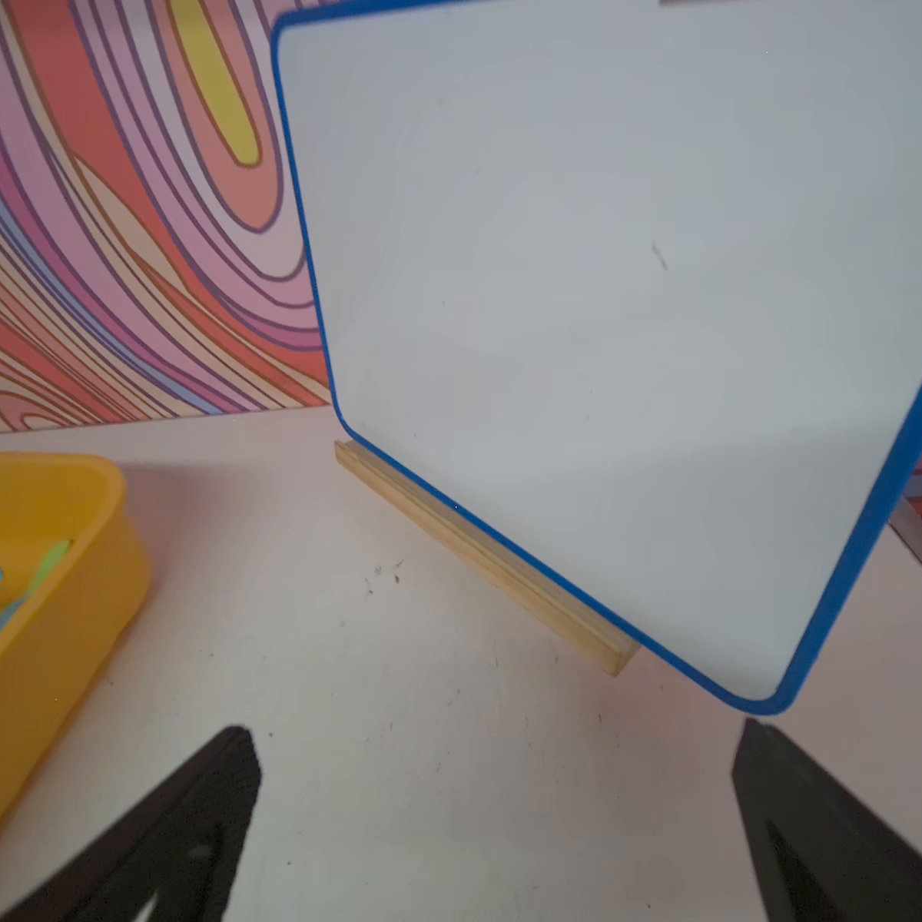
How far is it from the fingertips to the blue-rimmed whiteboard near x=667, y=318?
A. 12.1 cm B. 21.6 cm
A

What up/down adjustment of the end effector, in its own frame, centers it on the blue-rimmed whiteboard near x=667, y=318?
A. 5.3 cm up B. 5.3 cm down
A

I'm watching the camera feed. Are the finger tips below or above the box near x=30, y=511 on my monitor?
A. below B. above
A

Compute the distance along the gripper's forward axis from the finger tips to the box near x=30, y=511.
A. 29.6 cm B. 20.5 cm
B

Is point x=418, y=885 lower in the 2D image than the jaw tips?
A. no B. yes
B

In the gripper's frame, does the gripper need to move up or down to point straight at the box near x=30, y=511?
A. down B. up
A

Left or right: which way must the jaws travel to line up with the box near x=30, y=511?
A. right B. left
B

